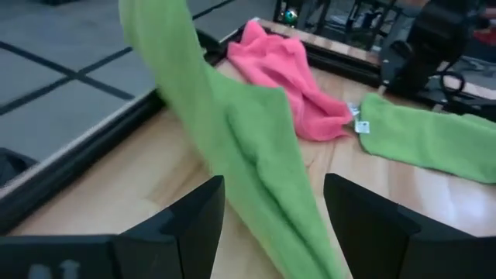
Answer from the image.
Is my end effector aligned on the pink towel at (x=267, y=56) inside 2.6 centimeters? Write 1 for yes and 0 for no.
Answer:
0
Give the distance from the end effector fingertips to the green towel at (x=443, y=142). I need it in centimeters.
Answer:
38.8 centimeters
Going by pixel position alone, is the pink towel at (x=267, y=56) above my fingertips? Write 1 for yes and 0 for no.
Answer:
1
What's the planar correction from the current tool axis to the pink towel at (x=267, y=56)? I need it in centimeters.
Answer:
2.1 centimeters right, 4.5 centimeters up
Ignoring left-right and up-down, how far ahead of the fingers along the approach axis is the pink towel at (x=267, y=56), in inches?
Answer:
15.8 inches
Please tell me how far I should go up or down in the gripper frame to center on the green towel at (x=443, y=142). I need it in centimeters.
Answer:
7.3 centimeters down
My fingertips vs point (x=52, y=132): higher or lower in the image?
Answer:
lower
